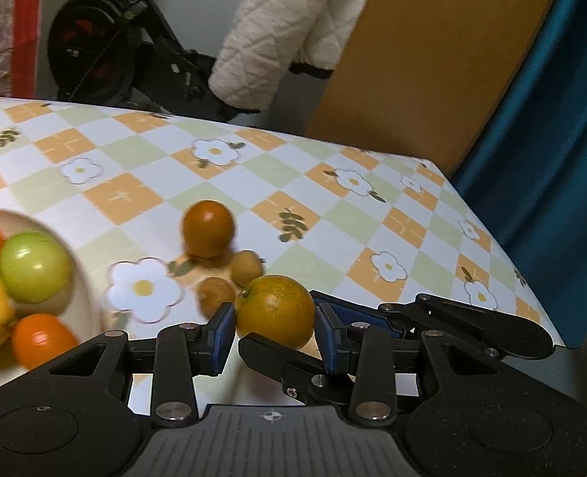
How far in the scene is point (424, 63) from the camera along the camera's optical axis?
0.526 metres

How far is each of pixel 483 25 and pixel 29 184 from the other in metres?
0.706

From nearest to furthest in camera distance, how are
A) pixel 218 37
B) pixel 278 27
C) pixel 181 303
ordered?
pixel 181 303 → pixel 278 27 → pixel 218 37

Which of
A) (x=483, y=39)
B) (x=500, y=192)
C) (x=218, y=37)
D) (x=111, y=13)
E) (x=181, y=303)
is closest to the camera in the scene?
(x=181, y=303)

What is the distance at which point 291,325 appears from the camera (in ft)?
0.510

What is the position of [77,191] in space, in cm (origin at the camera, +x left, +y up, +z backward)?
(19.2, 4.2, -25.7)

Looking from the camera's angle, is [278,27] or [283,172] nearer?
[283,172]

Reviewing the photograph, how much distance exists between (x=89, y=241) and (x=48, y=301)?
7.3 centimetres

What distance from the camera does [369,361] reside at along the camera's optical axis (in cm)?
8.3

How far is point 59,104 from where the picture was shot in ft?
1.128

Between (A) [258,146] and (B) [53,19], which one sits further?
(B) [53,19]

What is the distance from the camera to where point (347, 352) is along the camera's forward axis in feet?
0.341

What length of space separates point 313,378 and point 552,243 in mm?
582

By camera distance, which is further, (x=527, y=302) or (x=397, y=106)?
(x=397, y=106)

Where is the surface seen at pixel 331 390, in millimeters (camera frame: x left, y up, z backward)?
(-15, -58, -120)

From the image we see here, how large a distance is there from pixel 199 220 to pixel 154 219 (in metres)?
0.059

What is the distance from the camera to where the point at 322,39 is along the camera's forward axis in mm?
686

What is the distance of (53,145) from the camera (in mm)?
282

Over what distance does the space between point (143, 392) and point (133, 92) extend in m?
1.223

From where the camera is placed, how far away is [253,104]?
769 mm

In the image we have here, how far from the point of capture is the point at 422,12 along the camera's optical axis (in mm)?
468

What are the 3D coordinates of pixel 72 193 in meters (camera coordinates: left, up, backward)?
(0.194, 0.039, -0.252)

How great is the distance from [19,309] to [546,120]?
0.769 metres
